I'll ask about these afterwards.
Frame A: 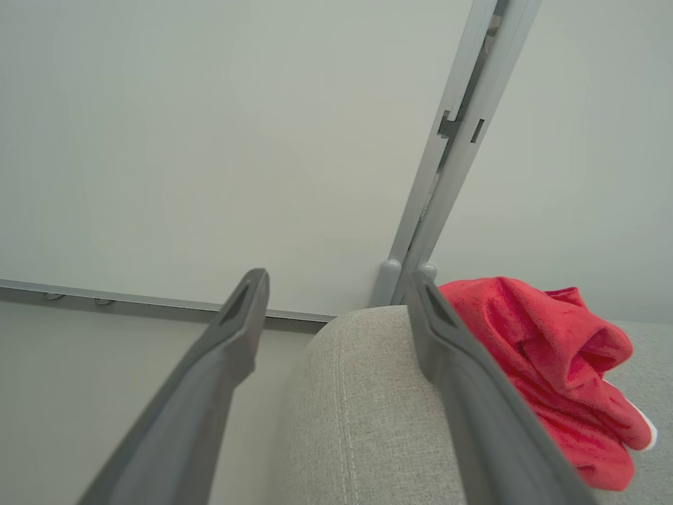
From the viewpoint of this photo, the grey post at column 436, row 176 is 57 cm away.
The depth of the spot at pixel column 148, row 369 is 61 cm.
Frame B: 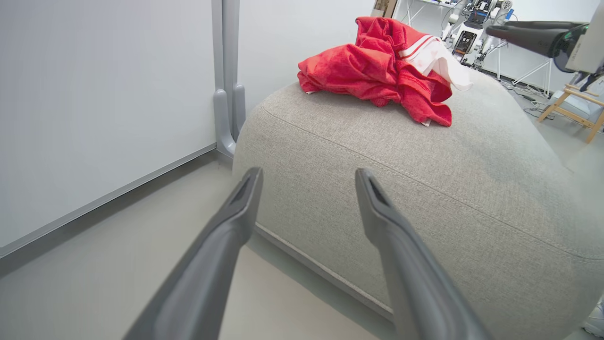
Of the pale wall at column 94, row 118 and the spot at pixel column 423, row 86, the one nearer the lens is the spot at pixel column 423, row 86.
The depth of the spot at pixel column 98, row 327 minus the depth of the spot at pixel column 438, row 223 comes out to 8 cm.
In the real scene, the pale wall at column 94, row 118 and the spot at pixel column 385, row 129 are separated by 50 cm, point to point.
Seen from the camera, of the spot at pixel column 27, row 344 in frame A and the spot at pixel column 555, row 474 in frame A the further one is the spot at pixel column 27, row 344 in frame A.
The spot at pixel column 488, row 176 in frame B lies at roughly 28 cm from the camera.
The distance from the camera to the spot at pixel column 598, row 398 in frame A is 19 cm.
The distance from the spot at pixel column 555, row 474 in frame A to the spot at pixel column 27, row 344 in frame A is 83 cm.
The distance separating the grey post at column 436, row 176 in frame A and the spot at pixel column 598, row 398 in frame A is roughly 43 cm.
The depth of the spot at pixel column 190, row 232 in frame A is 58 cm.
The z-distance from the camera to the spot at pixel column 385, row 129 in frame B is 33 cm.
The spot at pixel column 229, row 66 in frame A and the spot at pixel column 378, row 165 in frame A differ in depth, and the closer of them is the spot at pixel column 229, row 66 in frame A.
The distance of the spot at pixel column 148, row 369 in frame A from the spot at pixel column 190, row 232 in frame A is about 27 cm.
